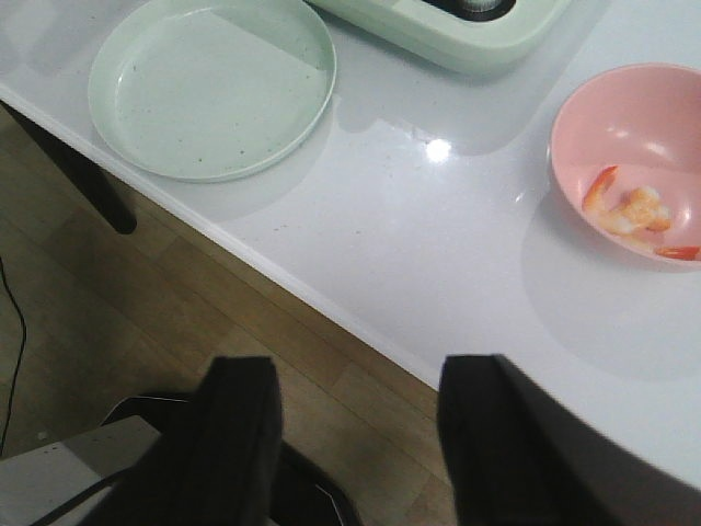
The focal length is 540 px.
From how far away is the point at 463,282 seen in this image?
348 millimetres

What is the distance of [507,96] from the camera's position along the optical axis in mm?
401

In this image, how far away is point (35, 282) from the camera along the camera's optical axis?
1.23 m

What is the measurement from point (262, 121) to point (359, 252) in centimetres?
12.6

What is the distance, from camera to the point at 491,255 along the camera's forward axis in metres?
0.35

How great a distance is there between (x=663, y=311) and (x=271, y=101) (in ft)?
0.98

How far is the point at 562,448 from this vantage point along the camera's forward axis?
0.249 ft

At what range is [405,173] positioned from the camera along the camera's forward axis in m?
0.38

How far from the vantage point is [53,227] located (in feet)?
4.21

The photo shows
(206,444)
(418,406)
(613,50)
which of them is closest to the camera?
(206,444)

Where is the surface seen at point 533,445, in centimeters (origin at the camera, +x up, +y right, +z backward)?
(-2.9, 2.8, -8.2)

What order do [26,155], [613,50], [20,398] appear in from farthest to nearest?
[26,155]
[20,398]
[613,50]

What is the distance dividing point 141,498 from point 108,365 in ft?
3.89

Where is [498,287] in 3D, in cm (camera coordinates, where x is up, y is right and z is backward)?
(-2.4, 9.7, -34.5)

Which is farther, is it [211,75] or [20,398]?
[20,398]

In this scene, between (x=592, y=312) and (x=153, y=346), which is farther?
(x=153, y=346)

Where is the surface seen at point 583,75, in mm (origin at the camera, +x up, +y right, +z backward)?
(130, 176, -405)

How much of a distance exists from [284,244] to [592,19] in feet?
0.98

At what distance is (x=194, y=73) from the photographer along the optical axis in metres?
0.42

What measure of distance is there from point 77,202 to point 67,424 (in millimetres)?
518

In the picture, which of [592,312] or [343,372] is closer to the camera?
[592,312]

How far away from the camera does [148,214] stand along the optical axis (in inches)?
50.17

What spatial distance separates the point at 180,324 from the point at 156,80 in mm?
822
